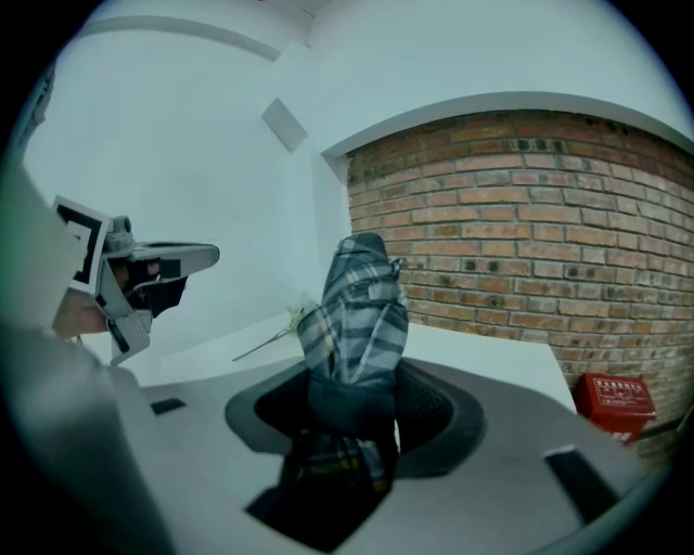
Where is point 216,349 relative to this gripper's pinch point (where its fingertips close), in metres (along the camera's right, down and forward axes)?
(-0.366, 0.153, 0.254)

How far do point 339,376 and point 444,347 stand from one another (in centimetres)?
36.0

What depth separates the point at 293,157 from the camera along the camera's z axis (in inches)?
25.49

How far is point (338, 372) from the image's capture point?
0.244 ft

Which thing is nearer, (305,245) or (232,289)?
(232,289)

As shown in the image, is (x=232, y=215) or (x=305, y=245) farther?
(x=305, y=245)

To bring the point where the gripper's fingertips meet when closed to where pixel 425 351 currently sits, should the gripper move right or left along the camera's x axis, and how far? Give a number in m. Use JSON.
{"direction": "right", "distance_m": 0.177}

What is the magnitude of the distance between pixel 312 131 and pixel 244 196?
1.347 feet

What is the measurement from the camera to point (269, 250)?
0.640m

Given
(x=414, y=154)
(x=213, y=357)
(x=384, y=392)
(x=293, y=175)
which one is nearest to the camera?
(x=384, y=392)

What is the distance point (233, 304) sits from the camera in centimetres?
53.2

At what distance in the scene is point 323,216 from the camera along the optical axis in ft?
2.199

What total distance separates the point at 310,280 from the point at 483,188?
2.468 feet

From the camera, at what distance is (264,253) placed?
0.623 meters

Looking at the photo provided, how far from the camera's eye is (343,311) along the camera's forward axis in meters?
0.081

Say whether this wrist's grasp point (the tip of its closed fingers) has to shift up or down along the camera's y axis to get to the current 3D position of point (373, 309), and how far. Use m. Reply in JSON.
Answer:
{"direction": "up", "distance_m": 0.036}

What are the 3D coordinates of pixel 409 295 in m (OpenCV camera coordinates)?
(0.251, 0.082, 0.663)

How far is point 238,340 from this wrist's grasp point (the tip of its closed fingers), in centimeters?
46.1

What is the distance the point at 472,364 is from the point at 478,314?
0.326 meters

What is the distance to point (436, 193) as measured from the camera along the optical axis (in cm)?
51.8

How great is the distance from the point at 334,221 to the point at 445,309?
595 millimetres

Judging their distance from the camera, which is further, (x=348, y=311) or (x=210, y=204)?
(x=210, y=204)

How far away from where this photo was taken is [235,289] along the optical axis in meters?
0.540

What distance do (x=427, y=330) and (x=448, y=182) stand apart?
50.3 cm

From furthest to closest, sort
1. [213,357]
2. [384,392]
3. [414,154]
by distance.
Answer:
[414,154]
[213,357]
[384,392]

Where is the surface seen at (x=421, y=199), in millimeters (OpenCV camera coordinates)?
(271, -288, 558)

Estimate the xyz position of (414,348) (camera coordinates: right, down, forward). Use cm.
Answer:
(15.0, 16.8, 34.5)
